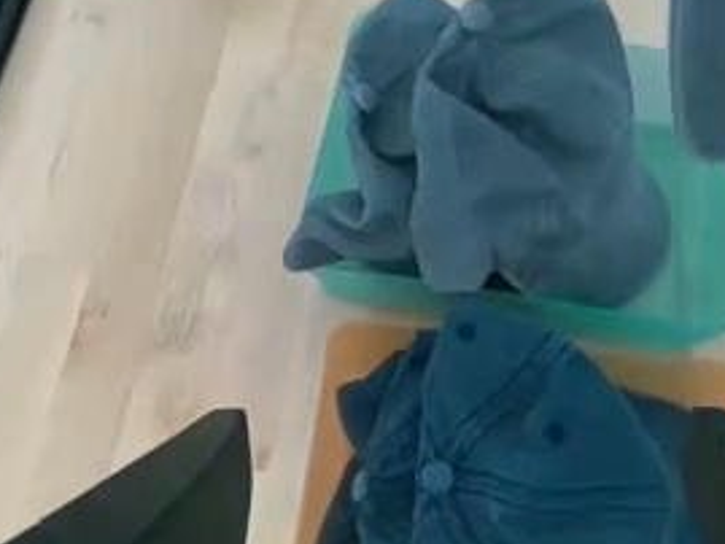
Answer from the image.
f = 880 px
Question: Depth to the point at (233, 335), please.
(A) 552 millimetres
(B) 318 millimetres
Answer: (A) 552 millimetres

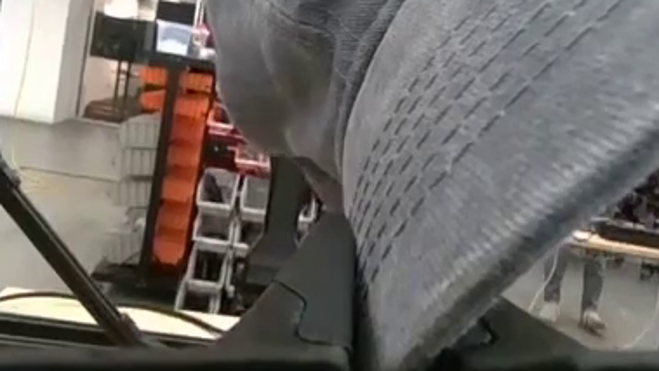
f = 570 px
Question: Depth to the point at (553, 206), please.
(A) 30 millimetres
(B) 64 millimetres
Answer: (B) 64 millimetres

